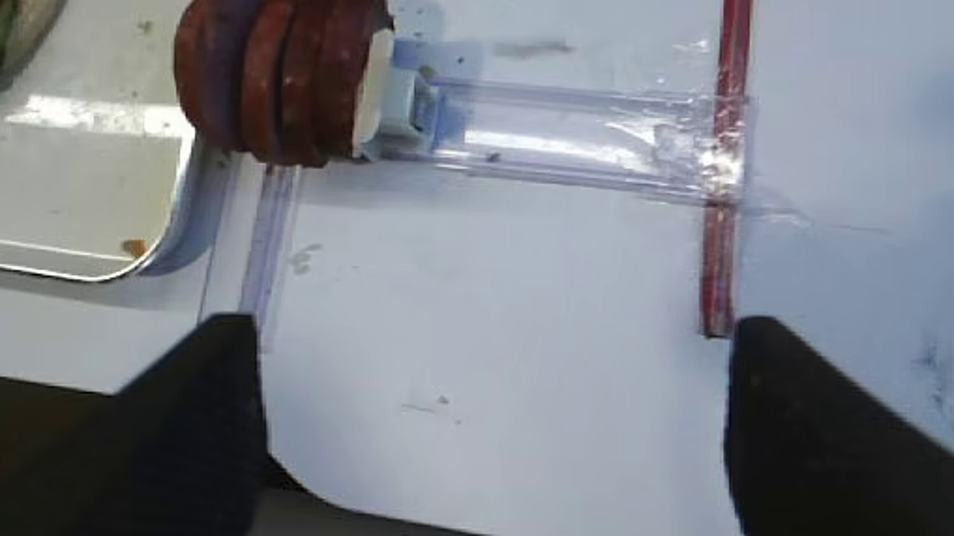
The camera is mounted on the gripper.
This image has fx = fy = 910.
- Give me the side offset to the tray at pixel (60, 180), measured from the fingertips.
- Left by 17 centimeters
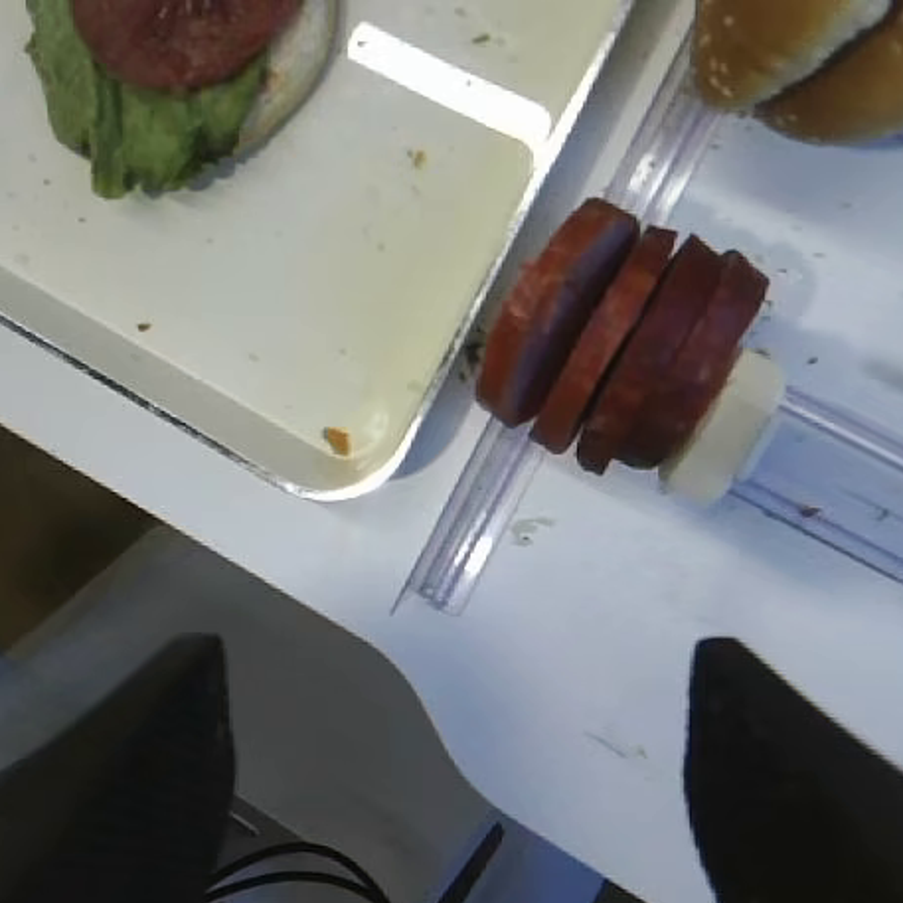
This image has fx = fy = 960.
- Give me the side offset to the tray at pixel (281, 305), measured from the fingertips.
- Left by 6 centimeters
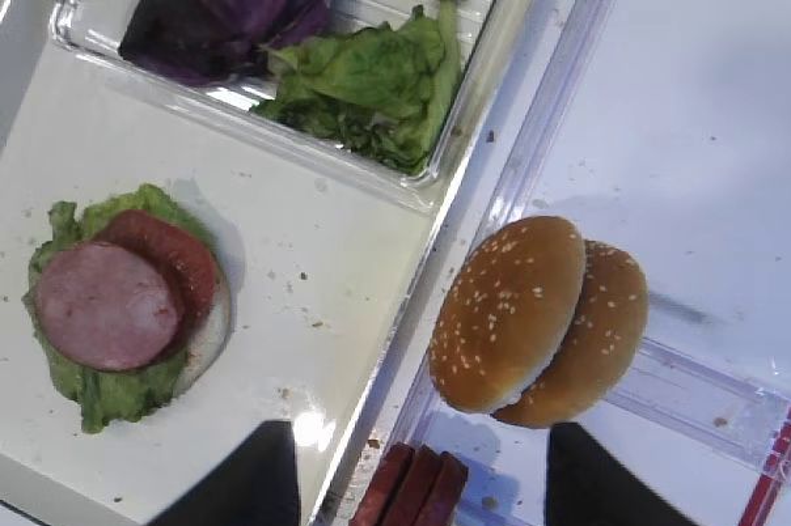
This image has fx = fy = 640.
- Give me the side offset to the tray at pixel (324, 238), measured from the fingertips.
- Left by 5 centimeters
